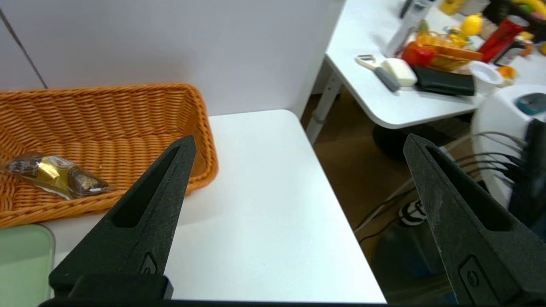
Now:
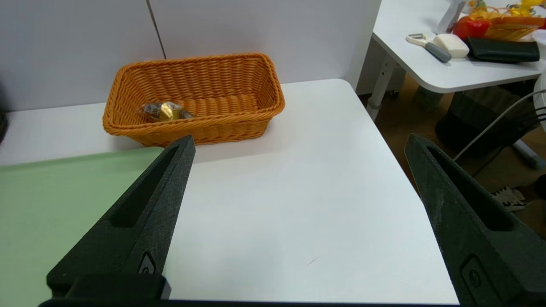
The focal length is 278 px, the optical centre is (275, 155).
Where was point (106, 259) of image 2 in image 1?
on the gripper
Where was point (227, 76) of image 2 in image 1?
[143, 113]
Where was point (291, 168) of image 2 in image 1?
[226, 243]
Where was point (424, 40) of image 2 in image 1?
[374, 62]
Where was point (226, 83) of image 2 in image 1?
[142, 121]
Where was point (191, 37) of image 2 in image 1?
[85, 63]
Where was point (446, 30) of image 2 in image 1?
[394, 52]
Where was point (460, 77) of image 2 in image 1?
[407, 110]
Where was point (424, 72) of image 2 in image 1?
[374, 102]
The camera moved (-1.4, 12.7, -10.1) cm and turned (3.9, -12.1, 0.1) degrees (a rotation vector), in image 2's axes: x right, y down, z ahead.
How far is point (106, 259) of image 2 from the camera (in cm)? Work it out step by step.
Same point in image 1: it moves with the camera, so can't triangulate
Depth by eye ≈ 6.3 cm
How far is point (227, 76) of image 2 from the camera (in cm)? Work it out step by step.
Same point in image 1: (143, 113)
Lens distortion: small
With the camera's turn undone = (143, 113) rotated by (-3.9, 12.1, -0.1) degrees = (210, 135)
Shift in y = 135 - 76 = 59 px
Pixels from centre = 135 - 155 = -20 px
Depth = (focal length × move down - pixels from centre × move ahead) / shift = (278 × 12.7 - (-20) × (-10.1)) / 59 = (3530.6 - 202) / 59 = 3328.6 / 59 = 56.4 cm
